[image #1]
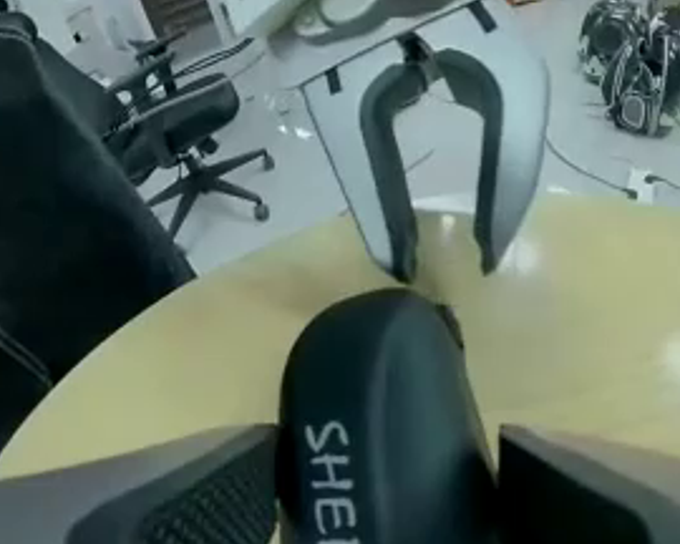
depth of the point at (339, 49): 14.1 centimeters
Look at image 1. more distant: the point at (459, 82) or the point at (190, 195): the point at (190, 195)
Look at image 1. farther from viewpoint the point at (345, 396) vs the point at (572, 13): the point at (572, 13)
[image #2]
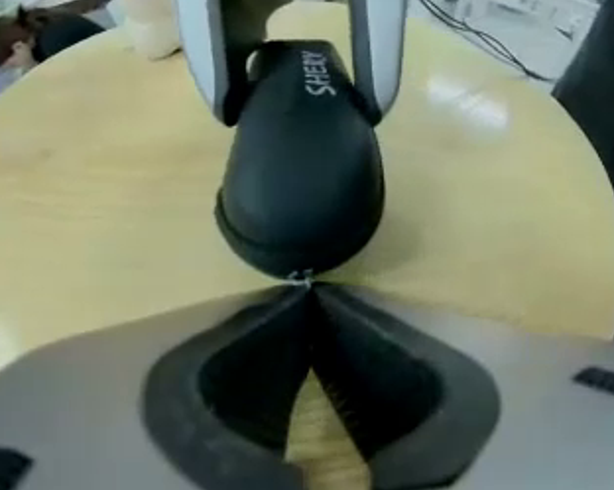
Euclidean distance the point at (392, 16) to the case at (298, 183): 8.4 centimeters
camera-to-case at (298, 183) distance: 9.4 centimeters
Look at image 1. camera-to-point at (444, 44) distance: 12.7 centimeters
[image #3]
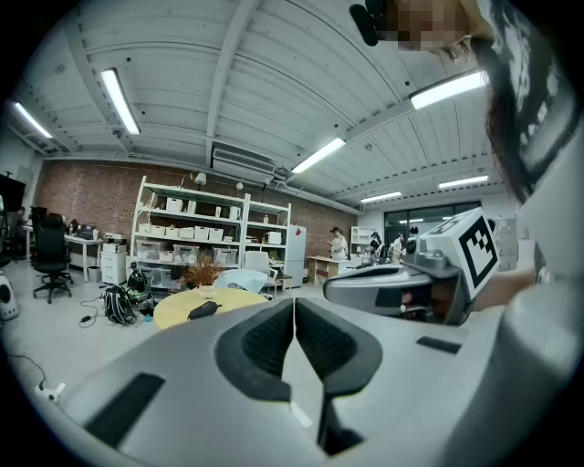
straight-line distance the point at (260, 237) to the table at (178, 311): 276.7 centimeters
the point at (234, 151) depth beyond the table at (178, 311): 181.9 centimeters
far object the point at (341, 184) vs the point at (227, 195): the point at (341, 184)
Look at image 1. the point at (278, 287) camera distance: 21.9 centimeters
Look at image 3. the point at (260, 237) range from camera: 321.1 centimeters
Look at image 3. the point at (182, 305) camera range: 52.9 centimeters
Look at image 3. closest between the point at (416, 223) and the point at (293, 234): the point at (293, 234)
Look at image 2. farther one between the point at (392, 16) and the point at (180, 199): the point at (180, 199)
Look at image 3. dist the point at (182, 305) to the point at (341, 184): 410.3 centimeters
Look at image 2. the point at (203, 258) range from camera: 13.6 centimeters
